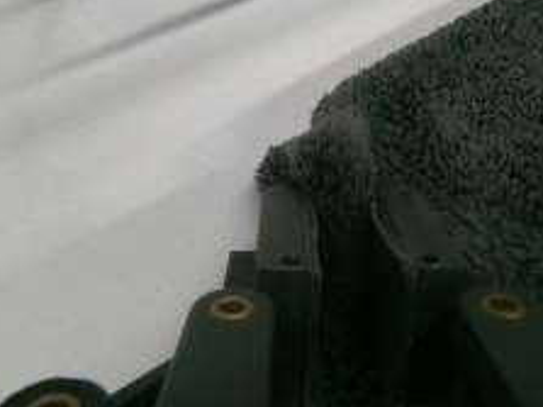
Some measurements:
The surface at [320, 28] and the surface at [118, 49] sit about 53mm from each other.
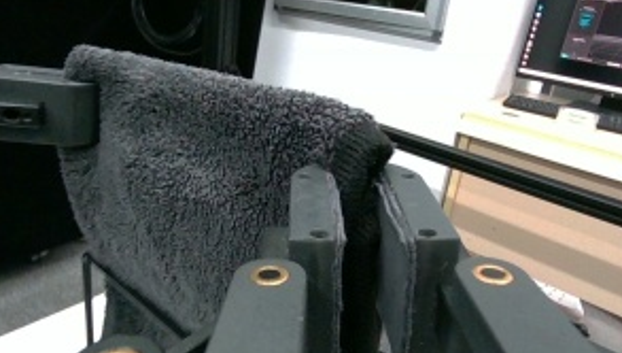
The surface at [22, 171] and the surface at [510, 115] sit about 1451mm from each other.
